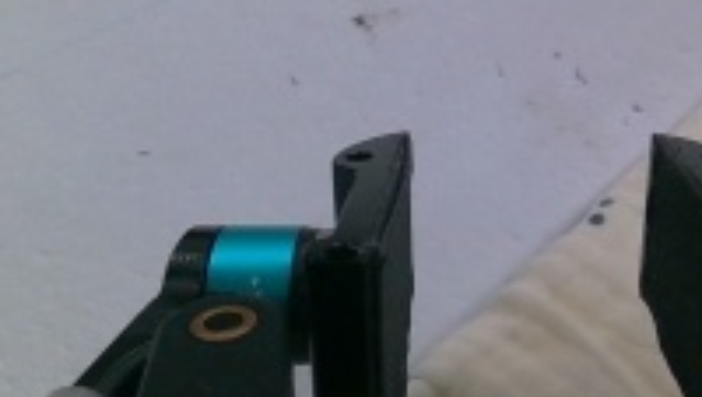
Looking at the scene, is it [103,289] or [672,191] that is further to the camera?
[103,289]

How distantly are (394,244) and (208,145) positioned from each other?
103 mm

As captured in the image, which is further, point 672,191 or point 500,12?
point 500,12

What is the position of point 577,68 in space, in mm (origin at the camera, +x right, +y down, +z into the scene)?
(59, -34, 193)

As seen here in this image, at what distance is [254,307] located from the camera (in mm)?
74

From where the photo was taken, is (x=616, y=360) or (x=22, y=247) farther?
(x=22, y=247)

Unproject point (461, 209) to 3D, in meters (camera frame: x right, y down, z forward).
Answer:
(0.025, 0.002, 0.168)

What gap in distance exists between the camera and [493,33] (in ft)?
0.659

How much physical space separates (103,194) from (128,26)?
52mm

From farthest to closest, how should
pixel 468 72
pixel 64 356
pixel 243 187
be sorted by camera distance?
1. pixel 468 72
2. pixel 243 187
3. pixel 64 356

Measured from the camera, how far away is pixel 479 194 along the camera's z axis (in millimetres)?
170

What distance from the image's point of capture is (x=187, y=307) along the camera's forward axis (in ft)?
0.245

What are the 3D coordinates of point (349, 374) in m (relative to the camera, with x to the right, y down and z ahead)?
(0.000, 0.017, 0.077)

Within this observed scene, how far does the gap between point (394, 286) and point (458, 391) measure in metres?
0.047

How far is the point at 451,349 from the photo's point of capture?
0.127 meters

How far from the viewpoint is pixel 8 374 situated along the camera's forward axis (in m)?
0.148

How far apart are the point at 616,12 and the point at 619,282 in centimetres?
10.3

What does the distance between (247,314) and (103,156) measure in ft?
0.377

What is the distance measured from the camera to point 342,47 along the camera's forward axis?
19.7cm

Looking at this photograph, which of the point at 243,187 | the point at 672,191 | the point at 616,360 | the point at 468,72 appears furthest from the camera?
the point at 468,72

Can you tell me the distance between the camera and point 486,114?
18.4 cm

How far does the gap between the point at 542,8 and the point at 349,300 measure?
155mm

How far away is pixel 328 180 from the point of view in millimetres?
172
